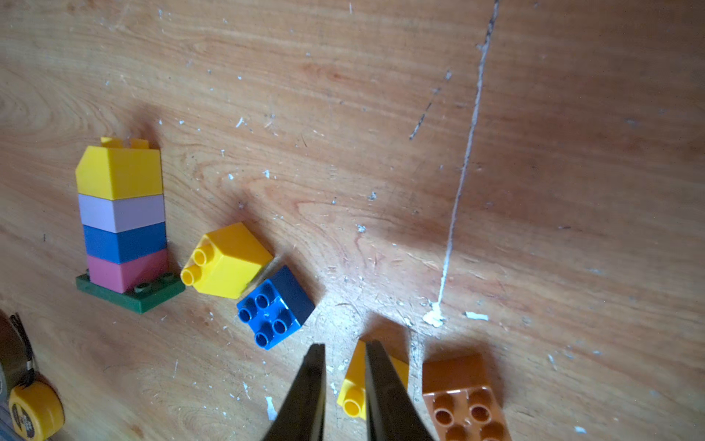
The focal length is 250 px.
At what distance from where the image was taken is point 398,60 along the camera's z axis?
11.6 centimetres

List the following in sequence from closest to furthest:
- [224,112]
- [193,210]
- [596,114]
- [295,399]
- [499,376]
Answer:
[295,399] → [596,114] → [499,376] → [224,112] → [193,210]

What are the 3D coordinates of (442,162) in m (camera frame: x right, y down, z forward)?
(0.046, -0.023, 0.117)

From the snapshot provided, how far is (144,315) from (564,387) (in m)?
0.293

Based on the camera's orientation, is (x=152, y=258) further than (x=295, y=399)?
Yes

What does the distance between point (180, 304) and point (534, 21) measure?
265mm

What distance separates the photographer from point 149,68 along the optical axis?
6.42 inches

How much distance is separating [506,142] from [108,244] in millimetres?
234

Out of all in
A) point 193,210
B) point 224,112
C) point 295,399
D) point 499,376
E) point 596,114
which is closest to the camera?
point 295,399

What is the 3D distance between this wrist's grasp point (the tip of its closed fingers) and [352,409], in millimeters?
46

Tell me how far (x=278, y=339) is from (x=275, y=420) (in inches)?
3.45

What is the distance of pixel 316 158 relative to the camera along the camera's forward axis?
137mm

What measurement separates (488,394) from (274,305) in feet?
0.370

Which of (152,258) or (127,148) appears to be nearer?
(127,148)

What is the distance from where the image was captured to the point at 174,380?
0.705 ft

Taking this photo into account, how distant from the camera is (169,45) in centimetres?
15.5

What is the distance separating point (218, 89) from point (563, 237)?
194 mm

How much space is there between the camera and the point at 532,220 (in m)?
0.110

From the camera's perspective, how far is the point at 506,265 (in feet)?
0.382

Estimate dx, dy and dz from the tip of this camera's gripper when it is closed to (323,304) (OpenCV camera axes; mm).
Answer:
(-14, 1, 57)

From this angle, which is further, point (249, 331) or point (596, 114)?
point (249, 331)

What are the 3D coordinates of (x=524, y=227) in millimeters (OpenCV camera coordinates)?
(81, 5, 112)

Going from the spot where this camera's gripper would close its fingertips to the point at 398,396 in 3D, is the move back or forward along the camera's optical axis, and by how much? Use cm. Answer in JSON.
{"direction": "back", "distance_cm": 2.8}

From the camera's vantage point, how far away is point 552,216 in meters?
0.107

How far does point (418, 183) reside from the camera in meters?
0.122

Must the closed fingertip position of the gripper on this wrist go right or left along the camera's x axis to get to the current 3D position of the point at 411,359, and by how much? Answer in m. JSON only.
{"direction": "right", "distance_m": 0.037}

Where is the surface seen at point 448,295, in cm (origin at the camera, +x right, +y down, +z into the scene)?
(5.4, 3.9, 12.7)
